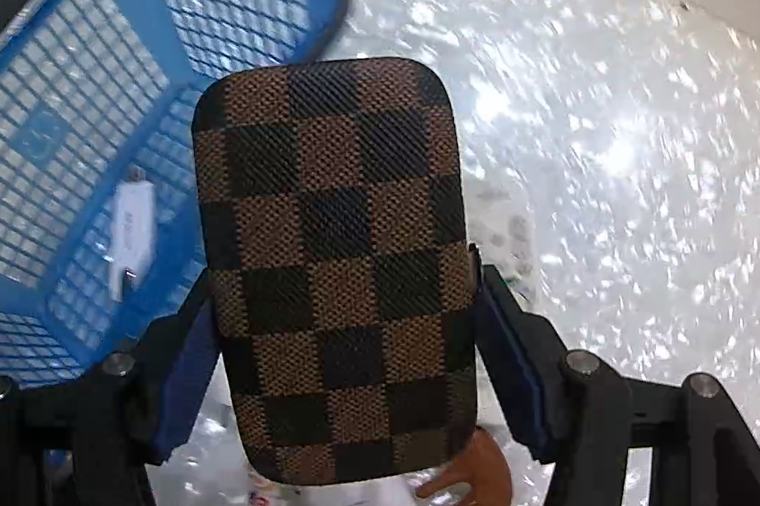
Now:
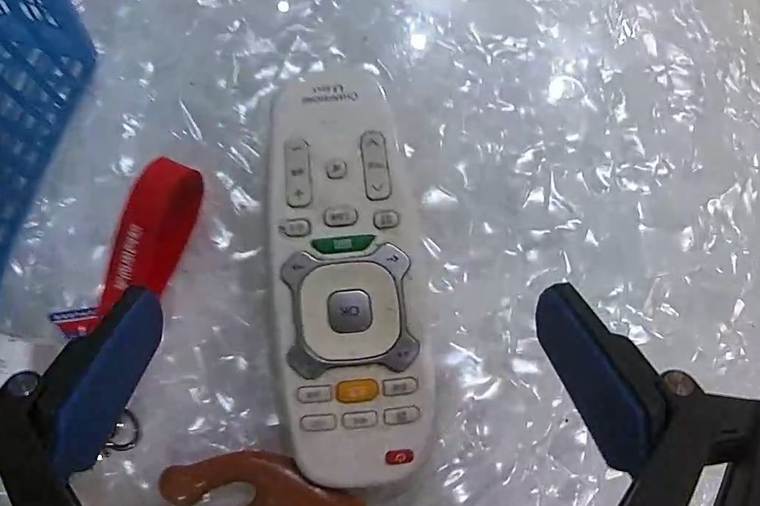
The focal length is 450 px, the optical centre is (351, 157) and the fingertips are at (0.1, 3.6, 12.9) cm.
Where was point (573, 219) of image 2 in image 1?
[627, 275]
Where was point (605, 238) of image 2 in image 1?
[645, 289]
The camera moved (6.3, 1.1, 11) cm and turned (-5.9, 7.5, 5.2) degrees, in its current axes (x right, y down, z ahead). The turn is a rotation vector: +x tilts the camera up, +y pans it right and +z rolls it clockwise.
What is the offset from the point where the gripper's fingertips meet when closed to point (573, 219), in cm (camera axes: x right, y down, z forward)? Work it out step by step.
In image 1: (627, 275)
Lens distortion: too large to triangulate
Depth by eye ≈ 15.9 cm
Right of the camera ≈ 8.7 cm
Down from the camera ≈ 2.4 cm
From the fingertips = (right, down, depth) − fingertips = (8.7, 2.4, 15.9) − (0.1, 3.6, 12.9) = (8.6, -1.2, 3.0) cm
Is that point where the fingertips would close? no
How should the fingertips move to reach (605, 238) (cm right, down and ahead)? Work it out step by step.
In image 1: (645, 289)
Lens distortion: too large to triangulate
Depth by eye ≈ 15.6 cm
Right of the camera ≈ 10.1 cm
Down from the camera ≈ 3.2 cm
From the fingertips = (right, down, depth) − fingertips = (10.1, 3.2, 15.6) − (0.1, 3.6, 12.9) = (10.0, -0.4, 2.7) cm
Is that point where the fingertips would close? no
